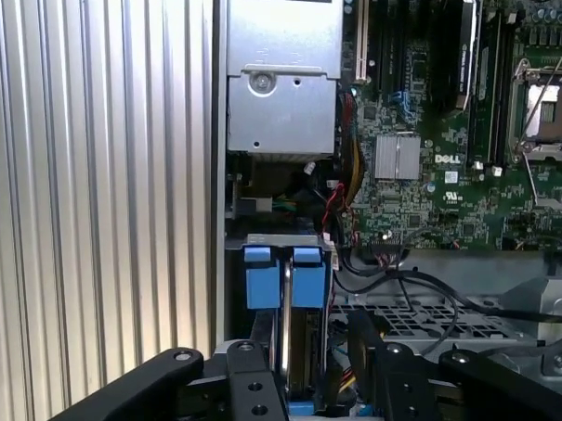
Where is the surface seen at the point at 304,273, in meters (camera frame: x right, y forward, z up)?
(0.015, 0.234, -0.040)

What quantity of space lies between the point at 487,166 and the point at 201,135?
28.9 cm

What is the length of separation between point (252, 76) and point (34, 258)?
330 mm

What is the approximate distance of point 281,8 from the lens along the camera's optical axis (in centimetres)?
21.1

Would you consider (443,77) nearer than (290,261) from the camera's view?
No

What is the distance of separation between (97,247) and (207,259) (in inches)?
4.70

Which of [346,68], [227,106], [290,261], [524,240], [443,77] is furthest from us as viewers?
[524,240]

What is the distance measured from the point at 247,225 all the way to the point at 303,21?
0.134 metres

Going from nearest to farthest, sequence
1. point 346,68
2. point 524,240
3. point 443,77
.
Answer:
point 443,77, point 346,68, point 524,240

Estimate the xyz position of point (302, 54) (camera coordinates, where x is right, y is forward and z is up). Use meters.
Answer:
(0.012, 0.214, 0.091)

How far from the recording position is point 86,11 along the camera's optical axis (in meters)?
0.363

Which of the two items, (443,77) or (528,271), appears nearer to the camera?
(443,77)

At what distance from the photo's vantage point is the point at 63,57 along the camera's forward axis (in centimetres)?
36.8

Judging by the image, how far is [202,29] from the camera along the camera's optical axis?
373 millimetres

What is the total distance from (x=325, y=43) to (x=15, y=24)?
13.03 inches

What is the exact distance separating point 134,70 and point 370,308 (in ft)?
1.126

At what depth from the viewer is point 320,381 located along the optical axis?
24.6cm

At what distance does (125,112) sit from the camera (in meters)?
0.379

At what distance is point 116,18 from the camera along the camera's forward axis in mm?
366

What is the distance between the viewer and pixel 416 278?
0.391 meters

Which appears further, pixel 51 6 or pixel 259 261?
pixel 51 6

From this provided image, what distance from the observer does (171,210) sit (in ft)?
1.287

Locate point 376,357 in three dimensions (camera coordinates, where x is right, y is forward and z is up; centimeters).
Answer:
(2.9, 10.9, -4.5)
